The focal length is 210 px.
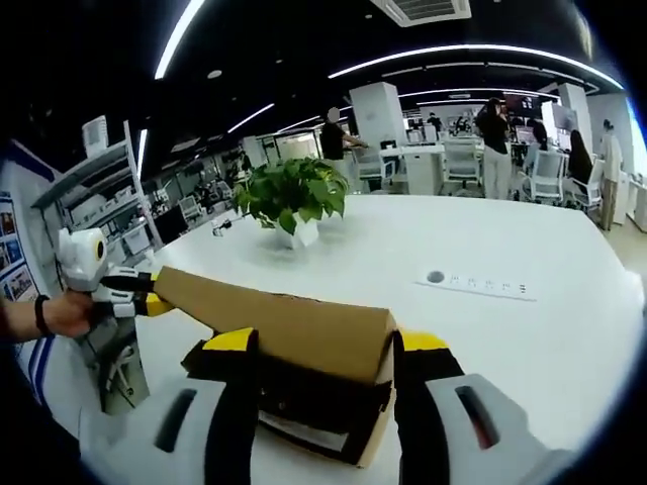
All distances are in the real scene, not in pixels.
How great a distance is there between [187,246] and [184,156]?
18.151 ft

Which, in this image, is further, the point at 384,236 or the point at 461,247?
the point at 384,236

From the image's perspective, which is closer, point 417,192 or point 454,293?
point 454,293

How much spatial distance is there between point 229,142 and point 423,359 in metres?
6.837

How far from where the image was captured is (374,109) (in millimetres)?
4435

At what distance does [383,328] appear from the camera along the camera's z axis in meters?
0.091

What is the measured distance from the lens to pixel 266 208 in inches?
23.81

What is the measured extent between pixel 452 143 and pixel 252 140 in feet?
18.081

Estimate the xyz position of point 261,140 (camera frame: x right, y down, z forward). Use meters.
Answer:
(-1.886, -2.924, 5.705)

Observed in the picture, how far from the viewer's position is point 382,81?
4.061 metres

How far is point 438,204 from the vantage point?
764 millimetres

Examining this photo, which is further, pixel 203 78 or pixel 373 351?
pixel 203 78

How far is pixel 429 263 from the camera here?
46.6 centimetres

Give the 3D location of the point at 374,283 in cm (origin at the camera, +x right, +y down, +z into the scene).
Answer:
(11.1, 10.0, 45.9)

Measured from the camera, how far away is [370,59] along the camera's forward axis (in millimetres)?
2830

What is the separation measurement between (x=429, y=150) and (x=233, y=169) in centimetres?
532.1

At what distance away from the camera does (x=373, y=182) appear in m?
3.457

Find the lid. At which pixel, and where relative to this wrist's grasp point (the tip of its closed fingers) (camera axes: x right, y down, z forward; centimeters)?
(292, 323), offset (-2.8, -1.1, -2.3)

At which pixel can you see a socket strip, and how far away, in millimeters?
[485, 284], 342 millimeters
